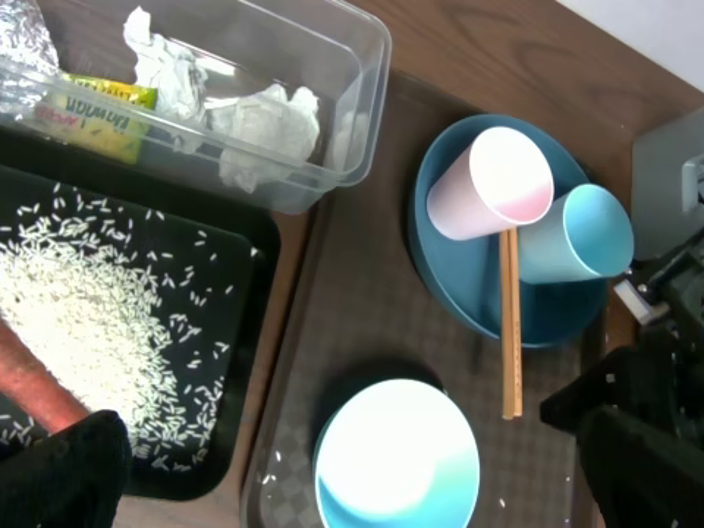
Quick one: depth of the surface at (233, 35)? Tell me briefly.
In this image, the depth of the surface at (233, 35) is roughly 36.0 cm.
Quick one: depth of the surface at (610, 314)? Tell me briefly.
In this image, the depth of the surface at (610, 314) is roughly 48.1 cm.
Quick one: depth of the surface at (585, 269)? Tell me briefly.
In this image, the depth of the surface at (585, 269) is roughly 36.0 cm.
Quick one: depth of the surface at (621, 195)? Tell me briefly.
In this image, the depth of the surface at (621, 195) is roughly 53.0 cm.
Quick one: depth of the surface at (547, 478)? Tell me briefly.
In this image, the depth of the surface at (547, 478) is roughly 40.6 cm.
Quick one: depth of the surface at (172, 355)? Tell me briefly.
In this image, the depth of the surface at (172, 355) is roughly 31.9 cm.
